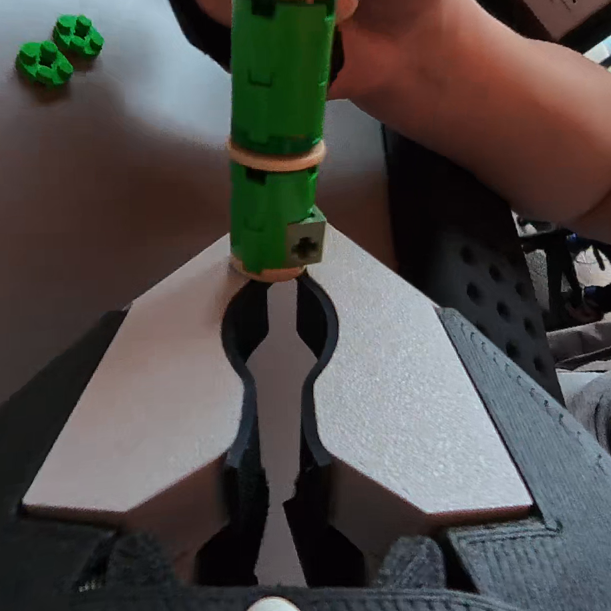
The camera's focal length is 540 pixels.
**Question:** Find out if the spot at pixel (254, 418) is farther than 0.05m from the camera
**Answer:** yes

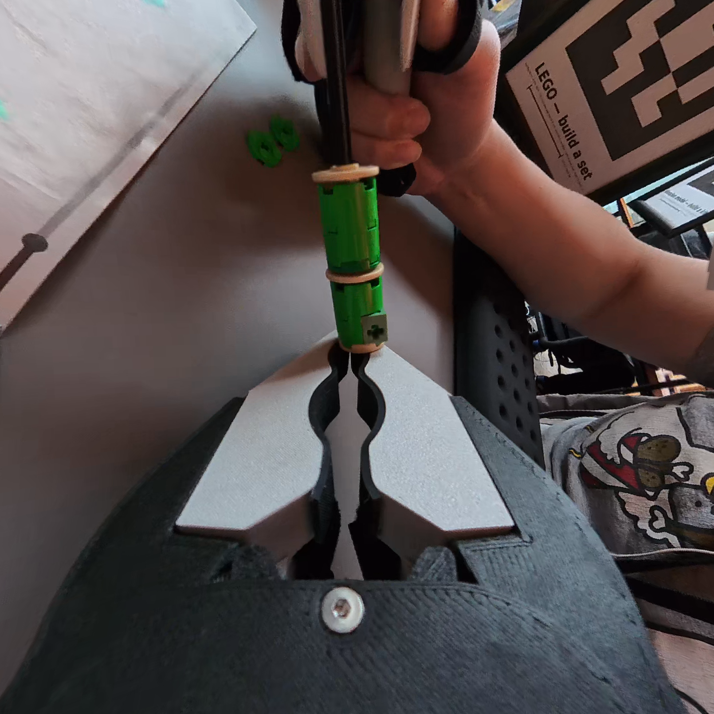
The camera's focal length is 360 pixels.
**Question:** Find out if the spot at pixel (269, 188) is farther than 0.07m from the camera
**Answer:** yes

